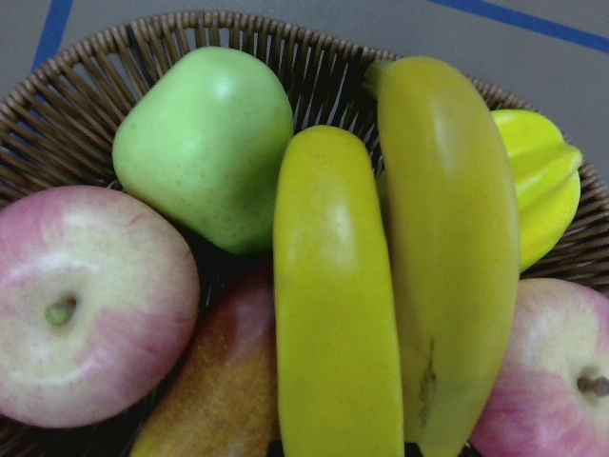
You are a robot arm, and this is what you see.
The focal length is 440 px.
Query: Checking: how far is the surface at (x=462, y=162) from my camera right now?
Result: By my estimate, the surface at (x=462, y=162) is 4.3 in from the camera.
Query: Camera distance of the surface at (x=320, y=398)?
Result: The distance between the lens and the surface at (x=320, y=398) is 4.2 in.
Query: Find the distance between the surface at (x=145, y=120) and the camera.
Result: The surface at (x=145, y=120) appears at a camera distance of 6.4 in.
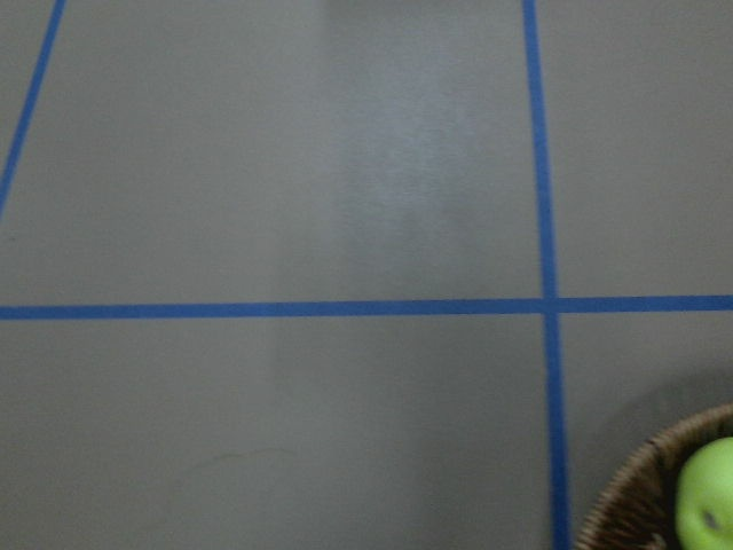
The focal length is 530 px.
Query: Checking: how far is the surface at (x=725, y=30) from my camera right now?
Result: By my estimate, the surface at (x=725, y=30) is 15.1 in from the camera.
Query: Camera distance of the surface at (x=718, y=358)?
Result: The distance between the lens and the surface at (x=718, y=358) is 12.3 in.
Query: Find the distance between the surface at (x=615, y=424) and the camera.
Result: The surface at (x=615, y=424) appears at a camera distance of 12.1 in.
